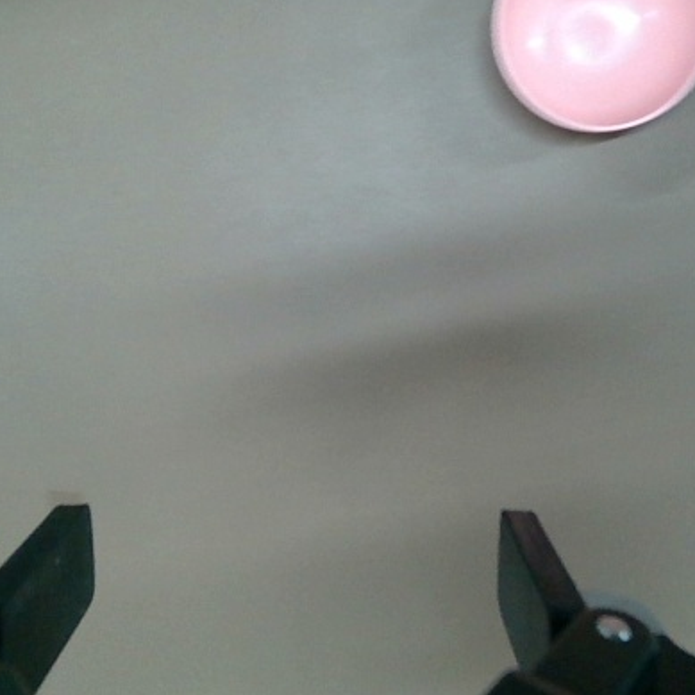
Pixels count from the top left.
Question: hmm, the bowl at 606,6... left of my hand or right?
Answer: right

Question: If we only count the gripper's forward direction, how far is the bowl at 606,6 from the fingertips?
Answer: 321 millimeters

